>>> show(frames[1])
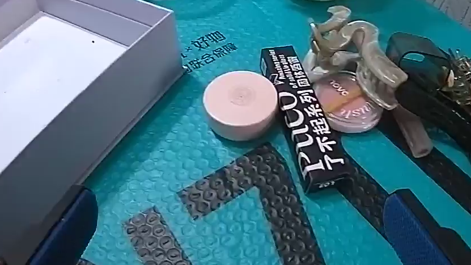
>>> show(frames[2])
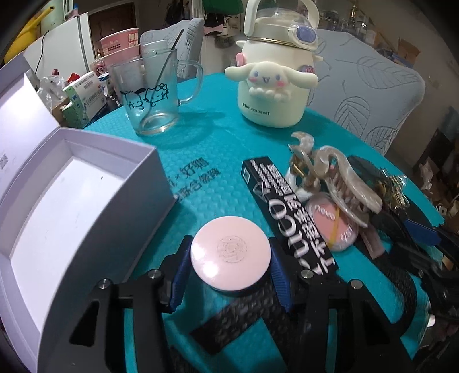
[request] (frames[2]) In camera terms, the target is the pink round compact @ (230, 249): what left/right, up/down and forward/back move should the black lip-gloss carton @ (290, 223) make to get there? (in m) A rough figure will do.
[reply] 0.04 left; 0.01 down; 0.01 back
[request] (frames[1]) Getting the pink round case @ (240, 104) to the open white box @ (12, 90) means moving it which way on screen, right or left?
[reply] left
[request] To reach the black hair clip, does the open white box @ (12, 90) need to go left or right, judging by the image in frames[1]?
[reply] right
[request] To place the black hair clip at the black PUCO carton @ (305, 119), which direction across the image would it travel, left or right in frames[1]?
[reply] left
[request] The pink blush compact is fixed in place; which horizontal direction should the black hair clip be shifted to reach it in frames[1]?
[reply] left
